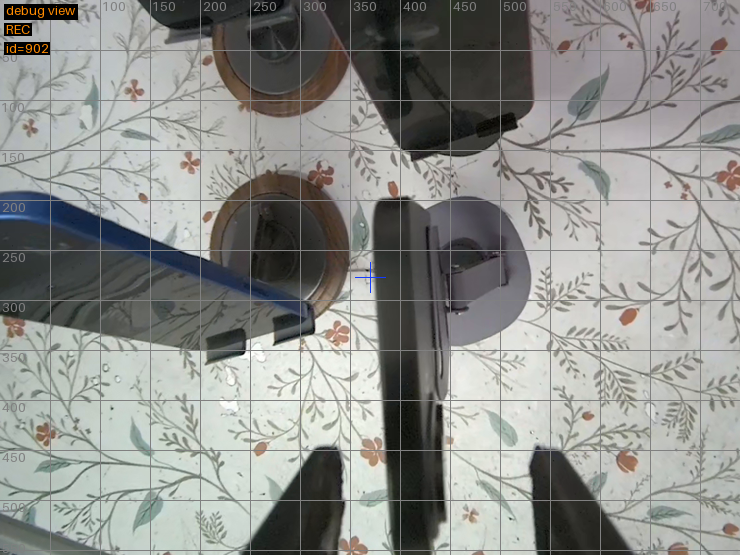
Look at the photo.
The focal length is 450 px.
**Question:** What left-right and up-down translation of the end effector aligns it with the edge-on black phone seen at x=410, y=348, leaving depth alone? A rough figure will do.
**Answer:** Left by 0.00 meters, up by 0.03 meters

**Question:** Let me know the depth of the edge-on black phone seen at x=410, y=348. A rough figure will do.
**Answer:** ~0.09 meters

